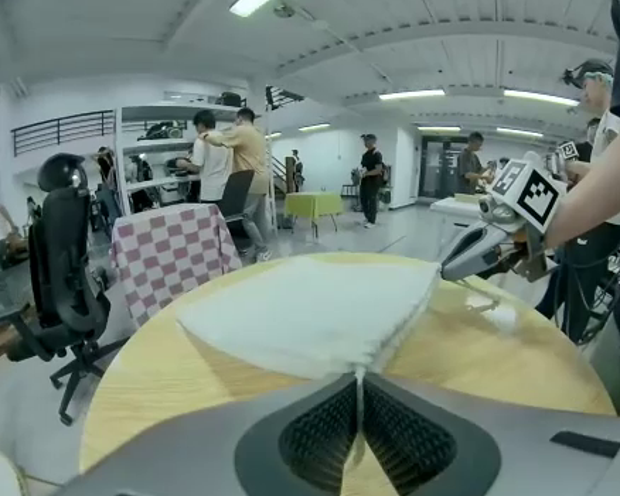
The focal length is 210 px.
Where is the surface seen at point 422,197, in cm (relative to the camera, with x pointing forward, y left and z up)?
(568.5, -324.2, 158.6)

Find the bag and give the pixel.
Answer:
[307, 311]

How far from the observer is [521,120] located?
338.6 centimetres

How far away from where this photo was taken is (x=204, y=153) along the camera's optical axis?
2.120 meters

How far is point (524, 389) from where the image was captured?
111mm

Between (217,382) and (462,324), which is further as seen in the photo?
(462,324)

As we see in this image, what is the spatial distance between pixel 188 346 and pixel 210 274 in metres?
1.273

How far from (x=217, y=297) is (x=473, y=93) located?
5234mm

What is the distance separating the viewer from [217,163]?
2163 mm

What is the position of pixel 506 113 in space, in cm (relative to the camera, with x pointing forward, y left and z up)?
(347.9, -455.3, 356.9)

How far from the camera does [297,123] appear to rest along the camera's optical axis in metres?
6.109

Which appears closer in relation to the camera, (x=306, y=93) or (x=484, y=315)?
(x=484, y=315)

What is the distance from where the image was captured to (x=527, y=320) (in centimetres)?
19.3

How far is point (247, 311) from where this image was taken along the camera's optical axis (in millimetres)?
281

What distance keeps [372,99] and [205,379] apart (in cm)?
569.3

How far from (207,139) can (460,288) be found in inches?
91.35

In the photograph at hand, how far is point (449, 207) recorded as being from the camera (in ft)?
2.802

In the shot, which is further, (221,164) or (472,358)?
(221,164)
